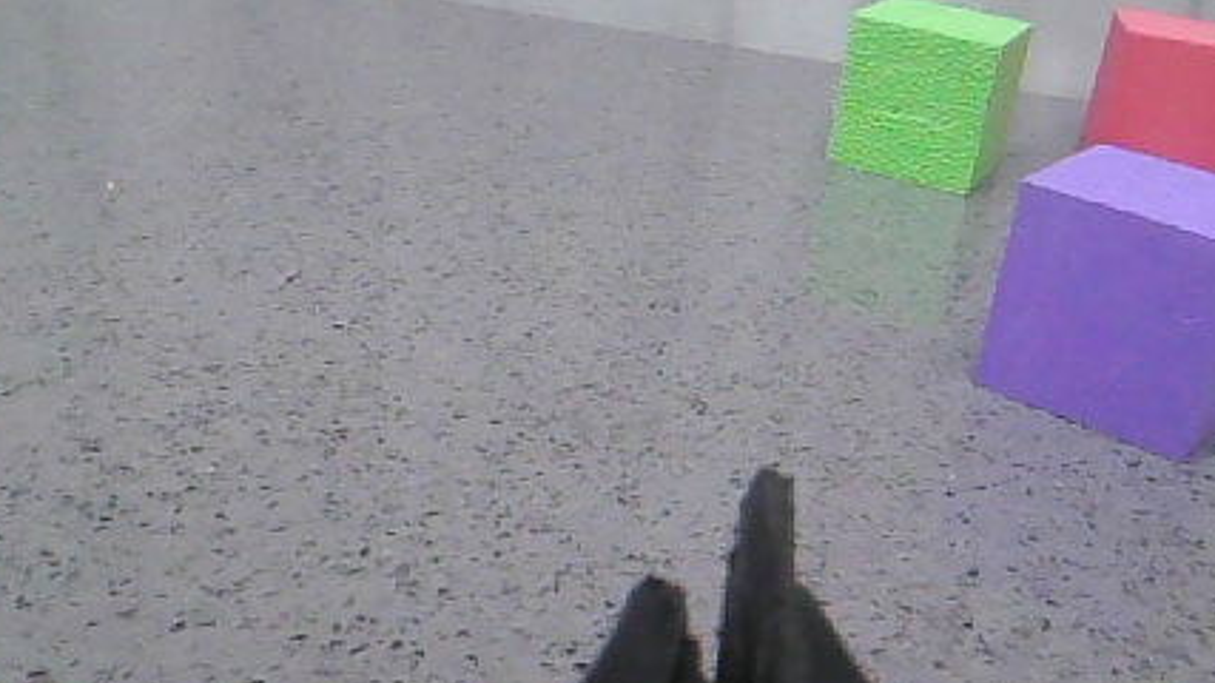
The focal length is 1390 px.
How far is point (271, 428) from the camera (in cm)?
30.9
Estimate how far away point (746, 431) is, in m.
0.341
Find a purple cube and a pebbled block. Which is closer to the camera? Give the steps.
Purple cube: at (1142, 271), depth ≈ 34.8 cm
Pebbled block: at (934, 72), depth ≈ 53.5 cm
Compare the depths: 34.8 < 53.5
Closer: purple cube
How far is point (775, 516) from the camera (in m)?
0.125
